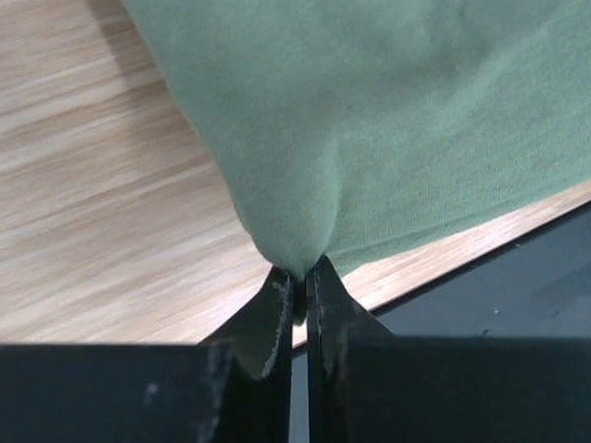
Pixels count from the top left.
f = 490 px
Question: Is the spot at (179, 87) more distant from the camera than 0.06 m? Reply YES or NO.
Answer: YES

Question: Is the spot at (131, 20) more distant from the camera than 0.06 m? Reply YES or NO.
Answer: YES

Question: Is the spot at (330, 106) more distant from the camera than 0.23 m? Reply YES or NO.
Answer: NO

